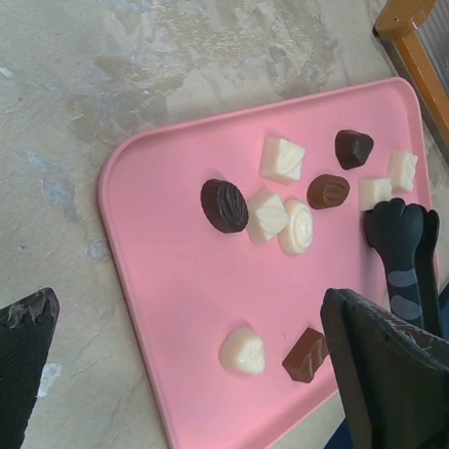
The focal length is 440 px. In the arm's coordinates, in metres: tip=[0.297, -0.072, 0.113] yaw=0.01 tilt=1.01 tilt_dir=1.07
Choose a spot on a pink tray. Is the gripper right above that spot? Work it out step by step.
Pink tray: at (210, 282)
Where the gripper would land: (85, 272)
Error right in the picture ≈ 0.078 m
Error up in the picture ≈ -0.010 m
Picture right, in the arm's axes = (cos(yaw), sin(yaw)) = (cos(0.01), sin(0.01)) = (1.000, 0.010)
Picture up, in the arm's axes = (-sin(yaw), cos(yaw)) = (-0.010, 1.000)
Move = error right * picture right + error up * picture up = 0.078 * (1.000, 0.010) + (-0.010) * (-0.010, 1.000) = (0.078, -0.009) m
Target = tip + move = (0.297, -0.072) + (0.078, -0.009) = (0.375, -0.081) m
Length of the move = sqrt(0.078^2 + (-0.009)^2) = 0.079 m
Lined up (within 0.02 m)? 0.079 >= 0.02, so no
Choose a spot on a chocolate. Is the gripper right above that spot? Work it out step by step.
Chocolate: at (226, 209)
Where the gripper would land: (85, 272)
Error right in the picture ≈ 0.078 m
Error up in the picture ≈ 0.034 m
Picture right, in the arm's axes = (cos(yaw), sin(yaw)) = (cos(0.01), sin(0.01)) = (1.000, 0.010)
Picture up, in the arm's axes = (-sin(yaw), cos(yaw)) = (-0.010, 1.000)
Move = error right * picture right + error up * picture up = 0.078 * (1.000, 0.010) + 0.034 * (-0.010, 1.000) = (0.078, 0.035) m
Target = tip + move = (0.297, -0.072) + (0.078, 0.035) = (0.375, -0.037) m
Length of the move = sqrt(0.078^2 + 0.035^2) = 0.085 m
Lined up (within 0.02 m)? 0.085 >= 0.02, so no
